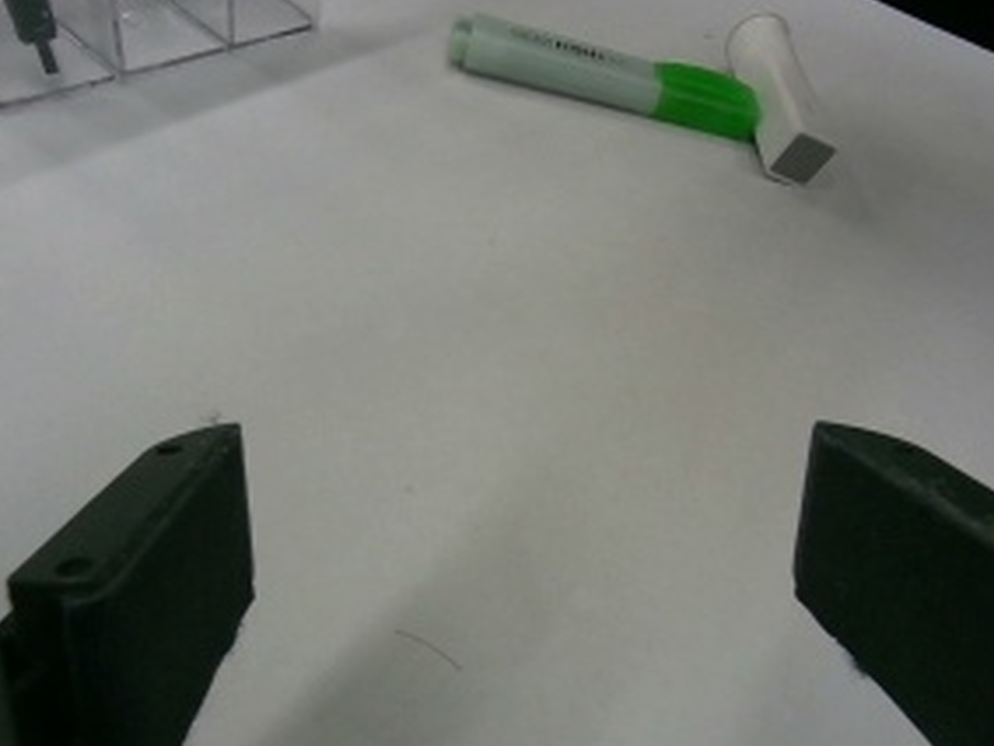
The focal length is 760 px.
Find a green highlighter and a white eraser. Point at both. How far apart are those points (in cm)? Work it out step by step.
Green highlighter: pixel (680, 92), depth: about 28.8 cm
White eraser: pixel (792, 138), depth: about 27.0 cm
Difference across the image: about 4.2 cm
Depth difference = 28.8 - 27.0 = 1.8 cm
Straight-line distance = sqrt(difference across the image^2 + depth difference^2) = sqrt(4.2^2 + 1.8^2) = 4.6 cm
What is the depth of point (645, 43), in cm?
33.9
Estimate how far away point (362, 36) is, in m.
0.292
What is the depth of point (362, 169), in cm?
23.7
